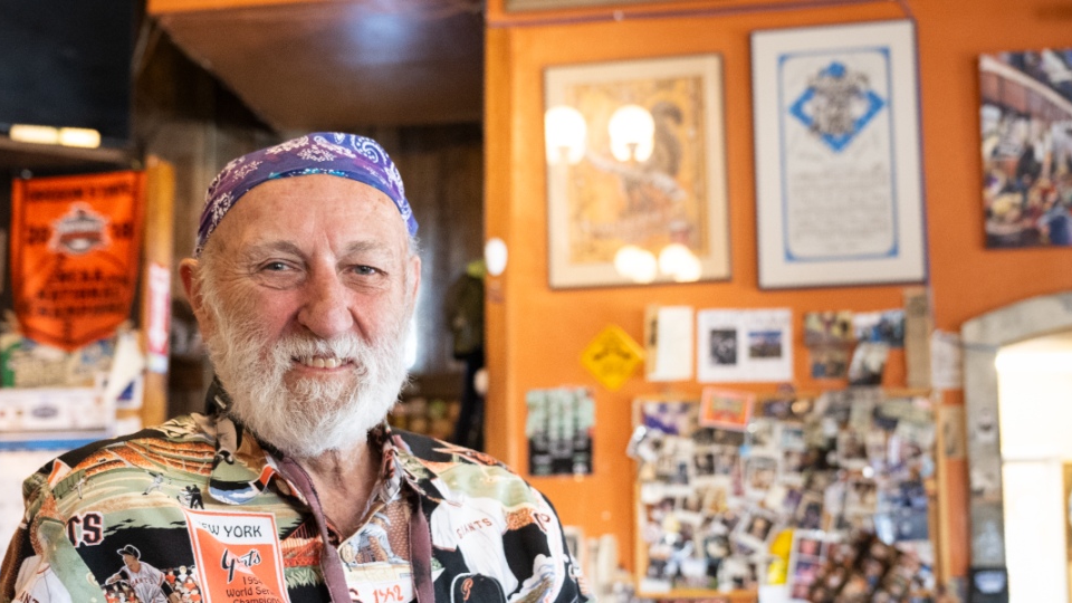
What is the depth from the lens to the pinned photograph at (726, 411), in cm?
557.4
